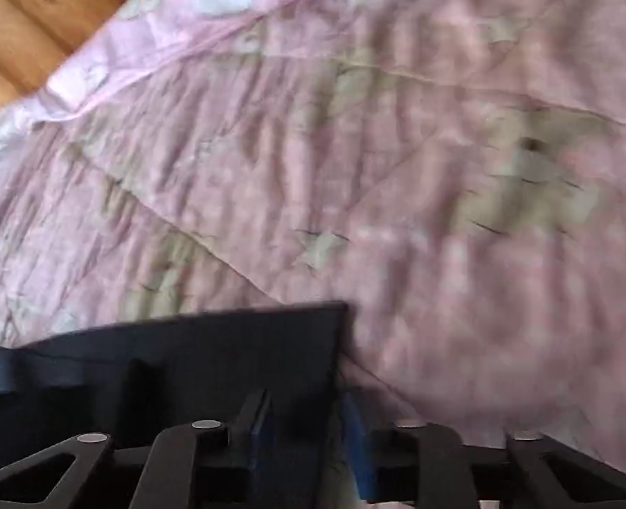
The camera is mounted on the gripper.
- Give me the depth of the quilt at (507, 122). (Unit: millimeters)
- roughly 180 millimeters
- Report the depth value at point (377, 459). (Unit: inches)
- roughly 3.5 inches
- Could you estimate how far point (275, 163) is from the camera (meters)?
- roughly 0.248 meters
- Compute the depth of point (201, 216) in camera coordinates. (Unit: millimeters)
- roughly 259 millimeters
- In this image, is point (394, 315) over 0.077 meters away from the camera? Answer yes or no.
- yes
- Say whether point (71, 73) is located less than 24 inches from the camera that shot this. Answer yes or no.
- yes
